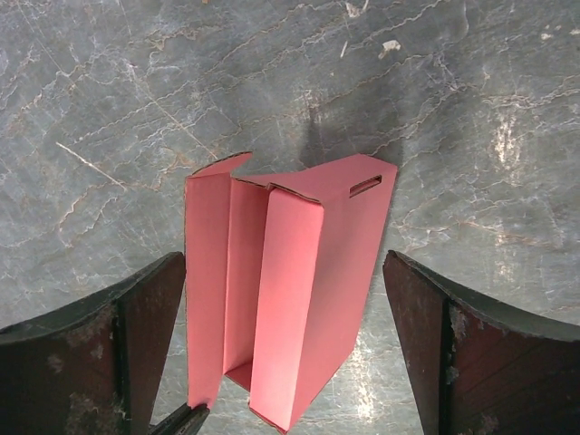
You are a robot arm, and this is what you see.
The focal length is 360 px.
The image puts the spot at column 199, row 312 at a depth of 16.4 cm.
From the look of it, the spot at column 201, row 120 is 22.4 cm from the camera.
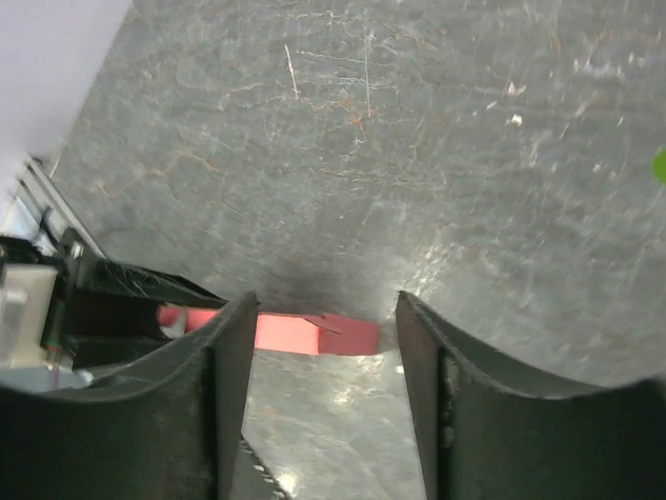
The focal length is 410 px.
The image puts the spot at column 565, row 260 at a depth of 26.8 cm.
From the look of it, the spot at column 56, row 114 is 67.3 cm from the camera.
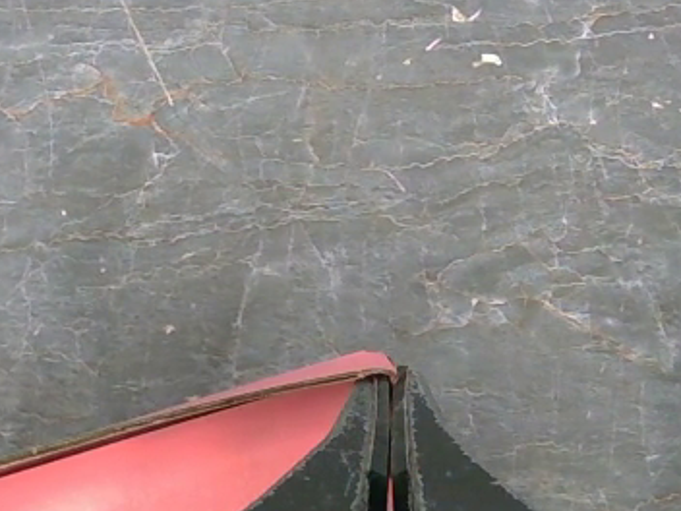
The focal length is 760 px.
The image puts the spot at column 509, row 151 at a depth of 27.1 cm.
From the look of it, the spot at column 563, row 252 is 25.0 cm from the camera.
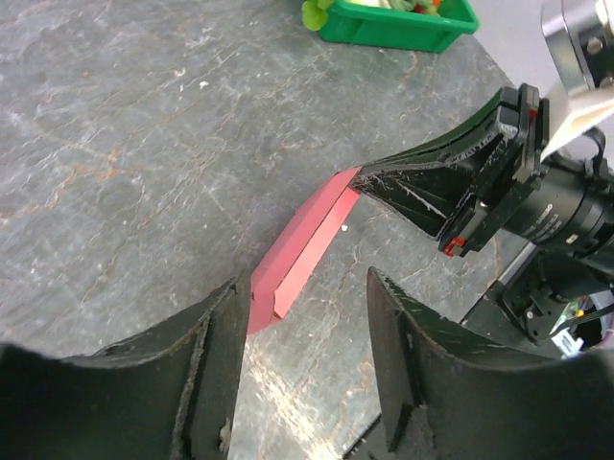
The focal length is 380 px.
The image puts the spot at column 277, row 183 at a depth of 36.8 cm.
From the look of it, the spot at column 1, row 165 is 27.8 cm from the camera.
